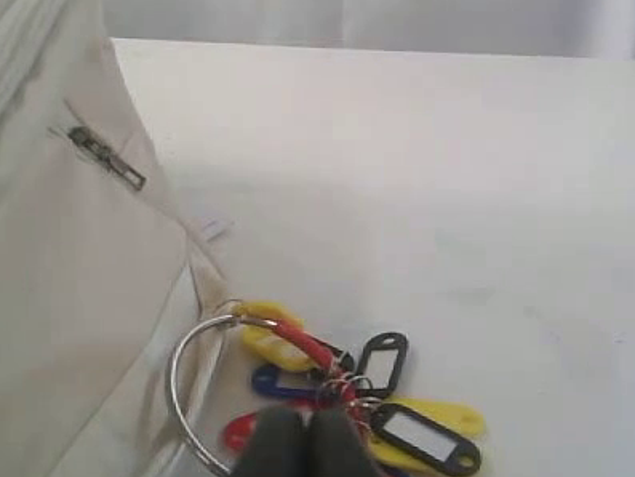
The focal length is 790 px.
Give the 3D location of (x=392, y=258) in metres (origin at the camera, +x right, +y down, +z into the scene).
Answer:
(0.043, 0.012, 0.456)

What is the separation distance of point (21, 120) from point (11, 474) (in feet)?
0.407

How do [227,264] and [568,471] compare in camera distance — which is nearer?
[568,471]

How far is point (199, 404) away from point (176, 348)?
2.5 centimetres

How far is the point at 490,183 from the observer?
532mm

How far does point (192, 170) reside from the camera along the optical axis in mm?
533

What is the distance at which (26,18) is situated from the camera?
25.7 centimetres

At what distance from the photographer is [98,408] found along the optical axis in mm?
295

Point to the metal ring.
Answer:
(184,375)

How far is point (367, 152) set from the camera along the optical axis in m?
0.563

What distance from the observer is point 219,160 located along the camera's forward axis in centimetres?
54.6

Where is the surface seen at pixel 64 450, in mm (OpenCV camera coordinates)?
(-92, 77, 284)

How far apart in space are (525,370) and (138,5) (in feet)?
1.880

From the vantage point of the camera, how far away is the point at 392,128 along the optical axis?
59.6 centimetres

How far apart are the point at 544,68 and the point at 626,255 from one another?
29.0cm

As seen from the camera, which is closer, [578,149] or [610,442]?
[610,442]

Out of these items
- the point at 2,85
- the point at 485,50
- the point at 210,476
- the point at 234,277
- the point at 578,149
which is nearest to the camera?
the point at 2,85

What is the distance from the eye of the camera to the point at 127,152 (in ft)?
1.310
